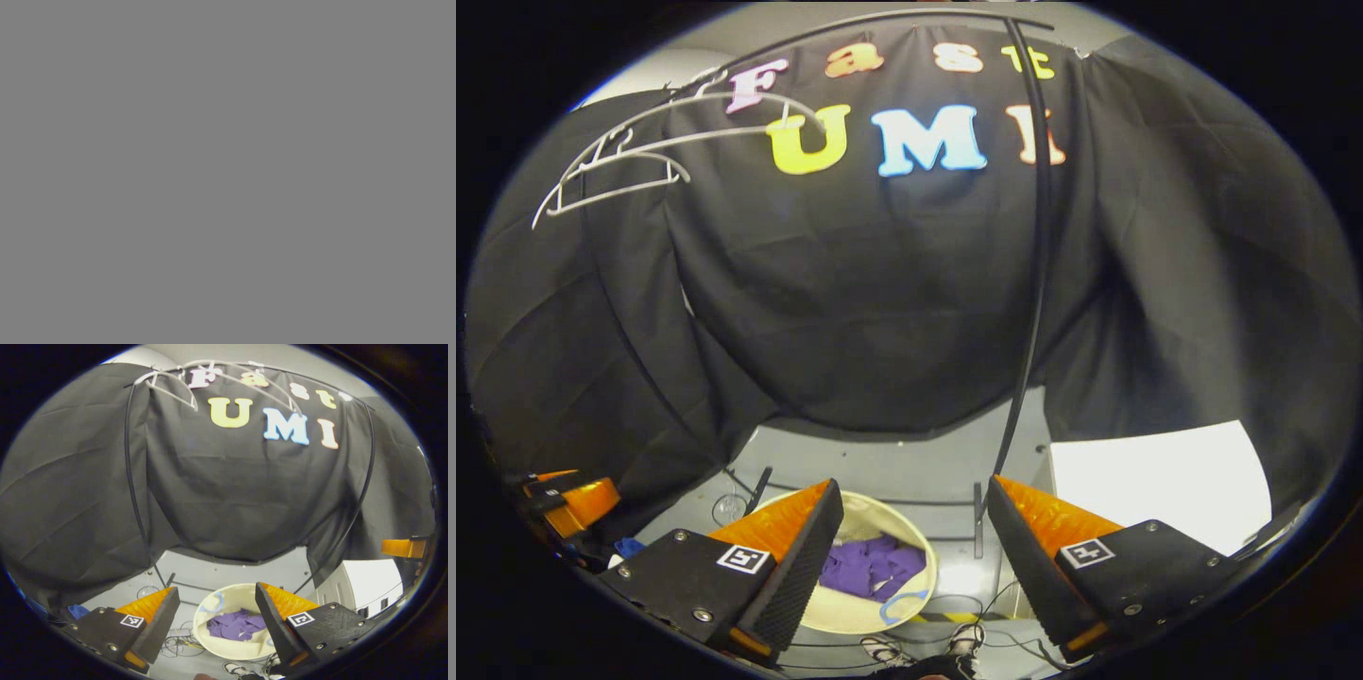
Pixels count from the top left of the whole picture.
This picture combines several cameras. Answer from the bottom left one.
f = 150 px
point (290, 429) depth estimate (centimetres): 85.2
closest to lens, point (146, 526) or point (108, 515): point (108, 515)
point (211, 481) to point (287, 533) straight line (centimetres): 80.1
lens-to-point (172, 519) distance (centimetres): 124.3
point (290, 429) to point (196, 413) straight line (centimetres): 69.2
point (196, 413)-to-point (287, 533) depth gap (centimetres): 34.4
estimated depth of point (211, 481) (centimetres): 105.5
